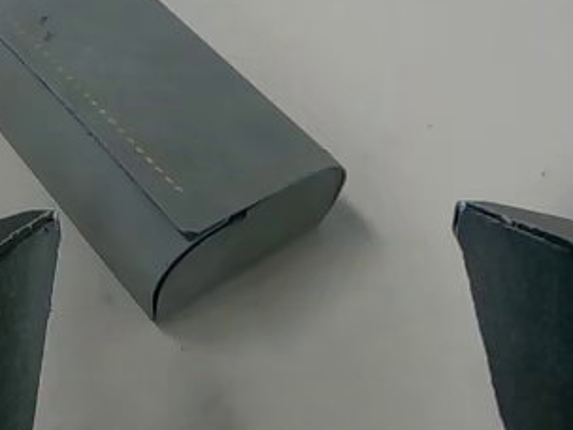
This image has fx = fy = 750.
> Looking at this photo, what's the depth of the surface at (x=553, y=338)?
Close to 8 cm.
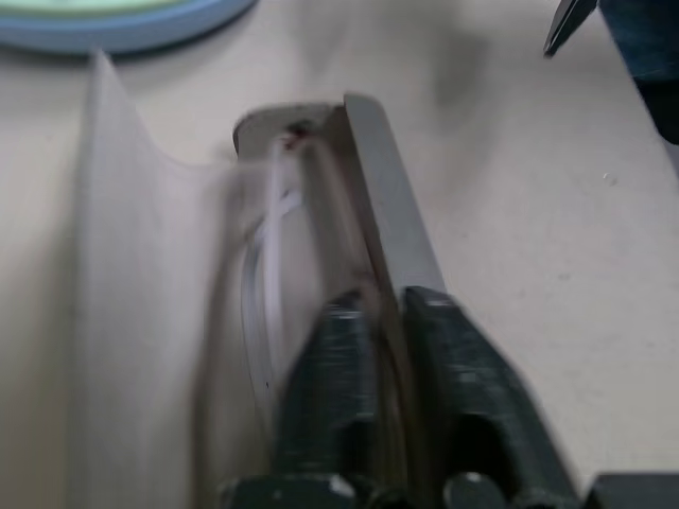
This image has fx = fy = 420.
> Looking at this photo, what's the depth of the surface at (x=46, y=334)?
Close to 13 cm.
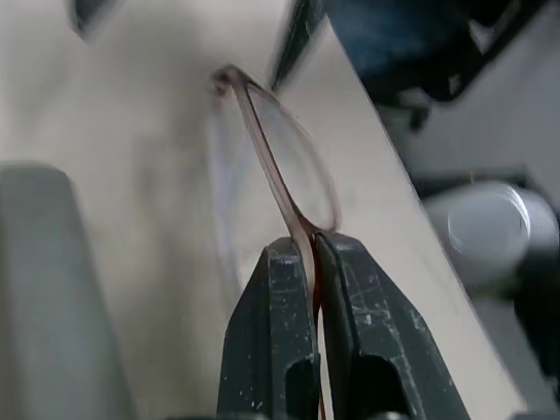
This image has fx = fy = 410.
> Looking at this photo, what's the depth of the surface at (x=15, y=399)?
Close to 11 cm.
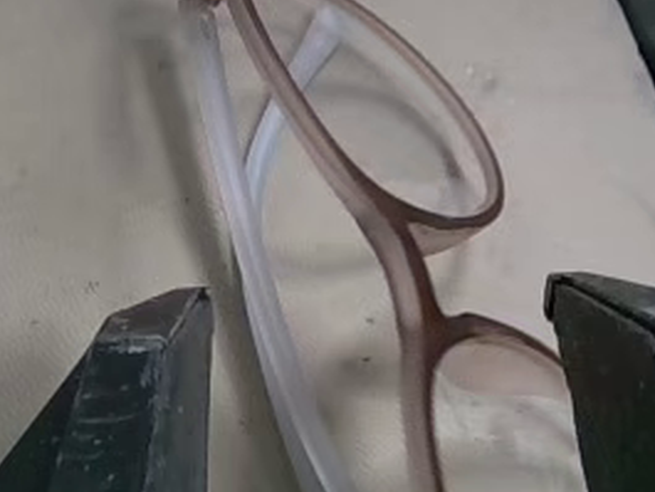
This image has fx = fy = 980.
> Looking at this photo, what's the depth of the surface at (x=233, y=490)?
Close to 13 cm.
